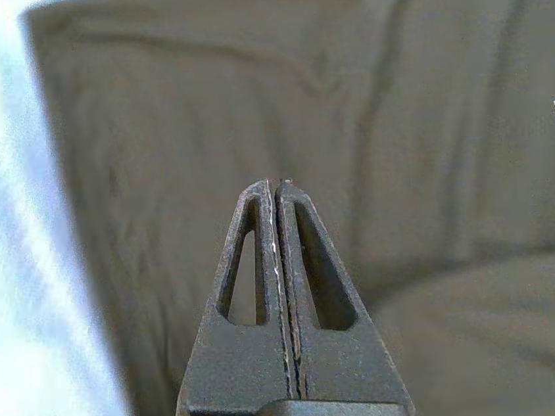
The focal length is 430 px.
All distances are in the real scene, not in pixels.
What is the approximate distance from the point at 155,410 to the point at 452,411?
154mm

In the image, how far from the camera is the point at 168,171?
0.769ft

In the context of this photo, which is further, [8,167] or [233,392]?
[8,167]

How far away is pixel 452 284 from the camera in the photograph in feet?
0.80

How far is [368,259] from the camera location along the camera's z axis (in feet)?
0.80

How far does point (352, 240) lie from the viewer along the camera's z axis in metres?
0.24

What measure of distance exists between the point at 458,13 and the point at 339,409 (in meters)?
0.30

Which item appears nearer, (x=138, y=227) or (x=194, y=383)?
(x=194, y=383)

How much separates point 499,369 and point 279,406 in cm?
21.7

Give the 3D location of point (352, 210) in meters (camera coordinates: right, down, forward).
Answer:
(0.042, 0.001, 0.248)

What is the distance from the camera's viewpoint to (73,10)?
0.843 feet

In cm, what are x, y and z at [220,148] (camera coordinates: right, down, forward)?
(-3.3, -3.4, 24.3)

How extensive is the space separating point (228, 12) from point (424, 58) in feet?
0.42

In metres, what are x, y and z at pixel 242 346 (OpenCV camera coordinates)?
(-0.007, 0.026, 0.080)

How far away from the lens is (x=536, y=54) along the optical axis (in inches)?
11.76

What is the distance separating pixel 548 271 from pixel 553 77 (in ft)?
0.43

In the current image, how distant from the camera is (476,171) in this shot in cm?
26.8

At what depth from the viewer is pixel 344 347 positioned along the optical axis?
0.268ft

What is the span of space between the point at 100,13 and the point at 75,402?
0.23 m

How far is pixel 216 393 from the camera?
0.232ft
